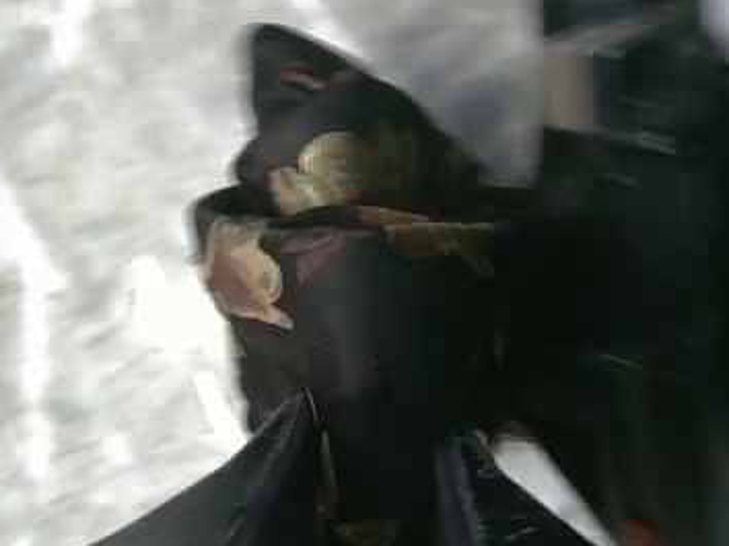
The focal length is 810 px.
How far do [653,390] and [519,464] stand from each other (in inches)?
4.58

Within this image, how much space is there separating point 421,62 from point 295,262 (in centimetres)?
9.5

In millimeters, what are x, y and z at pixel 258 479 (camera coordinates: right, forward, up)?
(-14, 103, -27)

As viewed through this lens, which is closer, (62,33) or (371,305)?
(371,305)

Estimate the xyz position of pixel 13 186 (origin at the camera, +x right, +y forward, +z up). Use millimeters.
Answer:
(-103, 244, 25)

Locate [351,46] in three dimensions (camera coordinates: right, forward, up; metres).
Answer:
(-0.003, 0.210, 0.057)

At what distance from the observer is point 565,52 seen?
0.086m

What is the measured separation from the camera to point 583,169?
0.109 m

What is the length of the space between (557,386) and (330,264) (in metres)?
0.041

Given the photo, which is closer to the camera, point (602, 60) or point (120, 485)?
point (602, 60)

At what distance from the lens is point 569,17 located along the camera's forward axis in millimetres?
106

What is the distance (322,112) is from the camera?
0.487 feet

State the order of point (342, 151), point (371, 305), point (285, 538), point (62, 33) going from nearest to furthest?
point (285, 538)
point (371, 305)
point (342, 151)
point (62, 33)

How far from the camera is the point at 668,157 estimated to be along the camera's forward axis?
0.085 meters

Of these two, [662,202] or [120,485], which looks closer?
[662,202]

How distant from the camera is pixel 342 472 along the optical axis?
0.428ft

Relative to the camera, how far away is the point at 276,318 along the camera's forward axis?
0.135m

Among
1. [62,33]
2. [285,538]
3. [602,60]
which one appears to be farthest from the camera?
[62,33]

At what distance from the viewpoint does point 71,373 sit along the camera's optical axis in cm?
24.9

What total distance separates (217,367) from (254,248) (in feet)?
0.352

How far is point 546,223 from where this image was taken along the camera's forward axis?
12.1cm

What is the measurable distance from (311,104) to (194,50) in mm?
84
